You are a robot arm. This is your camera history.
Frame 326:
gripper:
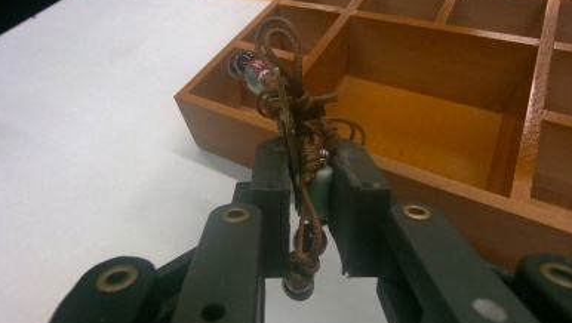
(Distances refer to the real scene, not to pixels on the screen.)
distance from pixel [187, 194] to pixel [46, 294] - 3.9 inches
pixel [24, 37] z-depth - 15.6 inches
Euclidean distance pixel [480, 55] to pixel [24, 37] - 19.5 inches
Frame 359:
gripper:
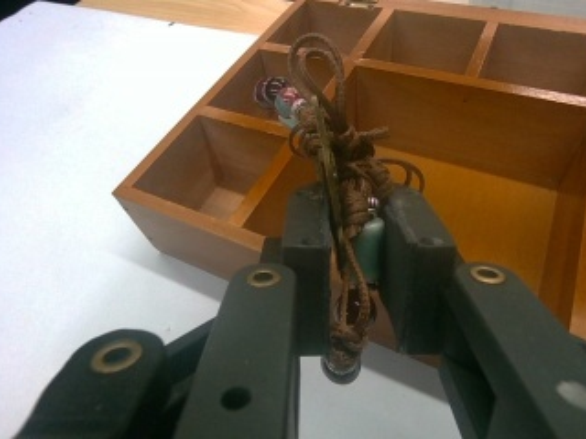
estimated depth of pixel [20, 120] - 13.1 inches
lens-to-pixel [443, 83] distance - 7.8 inches
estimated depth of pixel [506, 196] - 8.2 inches
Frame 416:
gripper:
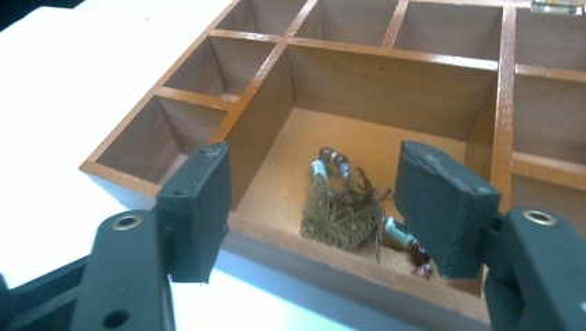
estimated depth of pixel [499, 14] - 7.4 inches
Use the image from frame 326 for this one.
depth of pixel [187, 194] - 8.6 inches
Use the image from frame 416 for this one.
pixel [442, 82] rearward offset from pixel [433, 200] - 3.5 inches
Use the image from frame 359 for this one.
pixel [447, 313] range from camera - 3.0 inches
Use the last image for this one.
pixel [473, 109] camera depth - 6.9 inches
